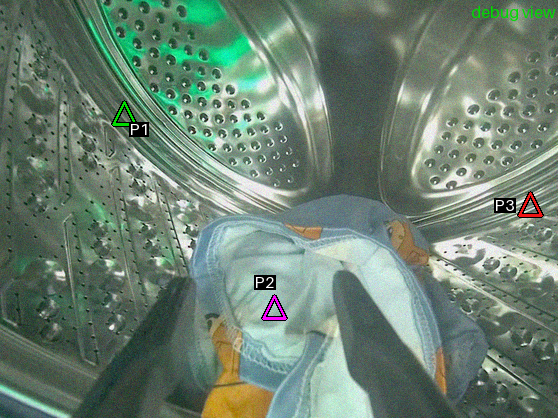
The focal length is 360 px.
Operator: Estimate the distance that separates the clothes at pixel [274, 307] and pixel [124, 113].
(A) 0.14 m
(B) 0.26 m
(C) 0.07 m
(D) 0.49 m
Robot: B
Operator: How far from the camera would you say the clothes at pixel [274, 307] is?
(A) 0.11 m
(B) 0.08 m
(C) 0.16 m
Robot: C
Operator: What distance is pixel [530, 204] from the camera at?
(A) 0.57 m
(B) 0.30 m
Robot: B
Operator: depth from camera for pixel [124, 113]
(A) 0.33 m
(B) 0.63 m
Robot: A
